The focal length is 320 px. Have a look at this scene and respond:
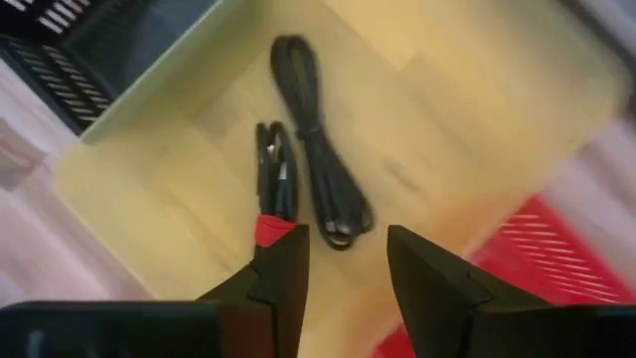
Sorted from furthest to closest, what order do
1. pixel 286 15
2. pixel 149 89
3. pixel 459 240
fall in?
pixel 286 15 > pixel 459 240 > pixel 149 89

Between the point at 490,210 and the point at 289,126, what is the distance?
0.482ft

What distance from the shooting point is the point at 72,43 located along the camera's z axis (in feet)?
0.760

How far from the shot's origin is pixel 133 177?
23.5 cm

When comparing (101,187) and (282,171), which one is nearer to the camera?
(282,171)

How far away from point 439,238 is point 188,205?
0.601ft

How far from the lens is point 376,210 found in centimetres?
23.4

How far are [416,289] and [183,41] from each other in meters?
0.167

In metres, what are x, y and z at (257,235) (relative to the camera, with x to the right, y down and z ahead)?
(-0.039, 0.034, 0.206)

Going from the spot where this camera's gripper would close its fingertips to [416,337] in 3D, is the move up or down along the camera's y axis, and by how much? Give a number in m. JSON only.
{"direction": "down", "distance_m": 0.022}

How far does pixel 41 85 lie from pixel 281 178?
14.7cm

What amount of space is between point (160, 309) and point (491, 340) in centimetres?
5.1

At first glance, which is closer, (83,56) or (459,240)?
(459,240)

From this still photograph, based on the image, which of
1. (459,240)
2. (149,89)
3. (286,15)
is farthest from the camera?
(286,15)

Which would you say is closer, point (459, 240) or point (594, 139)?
point (459, 240)

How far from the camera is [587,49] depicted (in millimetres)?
231

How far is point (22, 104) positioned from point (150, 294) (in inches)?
6.64

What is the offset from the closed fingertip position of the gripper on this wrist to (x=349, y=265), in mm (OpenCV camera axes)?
(11, 42, 123)

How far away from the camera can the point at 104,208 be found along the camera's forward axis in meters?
0.235

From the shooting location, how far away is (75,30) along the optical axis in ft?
0.756

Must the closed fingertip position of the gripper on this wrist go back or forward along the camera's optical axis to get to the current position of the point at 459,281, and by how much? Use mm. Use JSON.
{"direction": "back", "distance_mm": 42}

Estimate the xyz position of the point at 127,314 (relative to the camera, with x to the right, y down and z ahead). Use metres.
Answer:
(-0.021, 0.015, 0.036)

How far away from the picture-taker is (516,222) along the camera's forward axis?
206 mm

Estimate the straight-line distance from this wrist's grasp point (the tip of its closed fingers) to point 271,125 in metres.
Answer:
0.126

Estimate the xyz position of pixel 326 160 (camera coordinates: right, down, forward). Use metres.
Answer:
(0.005, -0.013, 0.211)

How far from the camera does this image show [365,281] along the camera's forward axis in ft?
0.756

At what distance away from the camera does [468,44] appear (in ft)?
0.755
